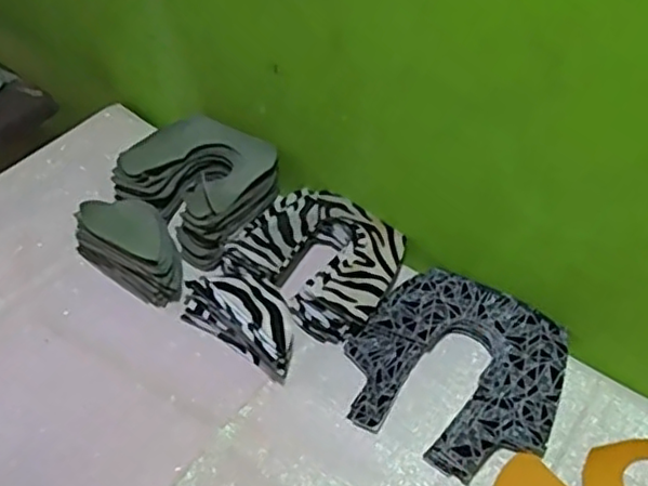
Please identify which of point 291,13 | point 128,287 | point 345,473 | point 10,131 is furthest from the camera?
point 10,131

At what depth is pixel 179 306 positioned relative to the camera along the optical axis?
729 millimetres

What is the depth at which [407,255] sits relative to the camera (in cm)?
77.1

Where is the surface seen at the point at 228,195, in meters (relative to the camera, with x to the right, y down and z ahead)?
(-0.102, -0.051, 0.759)

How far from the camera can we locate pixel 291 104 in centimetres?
74.2

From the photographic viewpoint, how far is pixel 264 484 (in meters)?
0.600

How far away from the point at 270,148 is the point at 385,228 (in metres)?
0.170

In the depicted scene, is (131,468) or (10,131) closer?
(131,468)

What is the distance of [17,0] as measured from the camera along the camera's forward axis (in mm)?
1012

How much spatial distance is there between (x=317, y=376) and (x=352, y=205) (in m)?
0.197

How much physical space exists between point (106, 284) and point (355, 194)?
28.1cm

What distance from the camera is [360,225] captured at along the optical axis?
29.54 inches

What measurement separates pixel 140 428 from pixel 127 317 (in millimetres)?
124

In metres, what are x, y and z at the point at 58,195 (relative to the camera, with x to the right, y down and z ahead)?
(-0.304, -0.054, 0.820)

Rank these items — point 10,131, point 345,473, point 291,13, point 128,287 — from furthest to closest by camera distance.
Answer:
point 10,131 → point 128,287 → point 291,13 → point 345,473

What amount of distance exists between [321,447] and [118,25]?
1.975 feet

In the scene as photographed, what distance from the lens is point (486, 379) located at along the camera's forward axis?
648 mm

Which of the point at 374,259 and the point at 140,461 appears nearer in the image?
the point at 140,461

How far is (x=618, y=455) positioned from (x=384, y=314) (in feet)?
0.808

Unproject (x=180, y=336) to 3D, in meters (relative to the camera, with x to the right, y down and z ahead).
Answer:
(-0.144, 0.093, 0.707)

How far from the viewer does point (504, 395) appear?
2.074ft

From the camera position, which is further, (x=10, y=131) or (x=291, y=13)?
(x=10, y=131)

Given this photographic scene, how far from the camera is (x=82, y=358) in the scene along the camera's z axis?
2.288 ft
